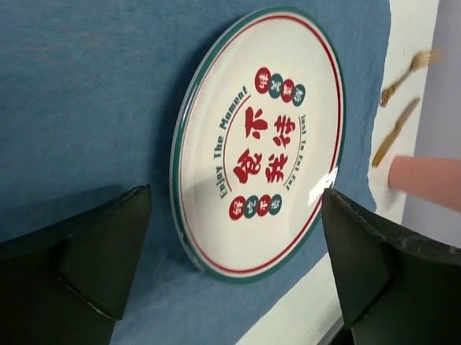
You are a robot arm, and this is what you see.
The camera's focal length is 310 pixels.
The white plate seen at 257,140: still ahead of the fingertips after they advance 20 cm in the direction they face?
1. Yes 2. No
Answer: 2
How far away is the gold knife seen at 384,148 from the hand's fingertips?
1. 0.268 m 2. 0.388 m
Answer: 2
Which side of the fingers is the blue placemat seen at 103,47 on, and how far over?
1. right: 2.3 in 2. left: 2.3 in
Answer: 2
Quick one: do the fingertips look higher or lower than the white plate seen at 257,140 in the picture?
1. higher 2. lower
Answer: 2
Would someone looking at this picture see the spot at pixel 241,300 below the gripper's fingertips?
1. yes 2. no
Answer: 1
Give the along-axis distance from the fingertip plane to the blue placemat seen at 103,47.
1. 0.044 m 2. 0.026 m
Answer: 1
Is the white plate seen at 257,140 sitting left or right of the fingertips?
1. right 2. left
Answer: 1
